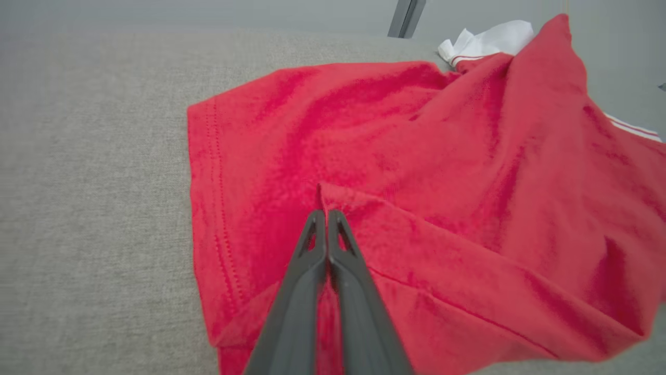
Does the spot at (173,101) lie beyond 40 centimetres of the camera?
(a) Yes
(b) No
b
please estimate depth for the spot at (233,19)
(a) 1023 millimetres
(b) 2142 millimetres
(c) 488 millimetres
c
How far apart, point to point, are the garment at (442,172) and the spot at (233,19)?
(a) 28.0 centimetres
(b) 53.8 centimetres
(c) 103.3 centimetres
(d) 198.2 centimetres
b
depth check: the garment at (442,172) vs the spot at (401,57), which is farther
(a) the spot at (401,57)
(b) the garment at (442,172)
a
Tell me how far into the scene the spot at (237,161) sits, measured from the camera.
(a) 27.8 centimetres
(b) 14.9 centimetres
b
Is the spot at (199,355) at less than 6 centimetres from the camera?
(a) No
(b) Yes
a
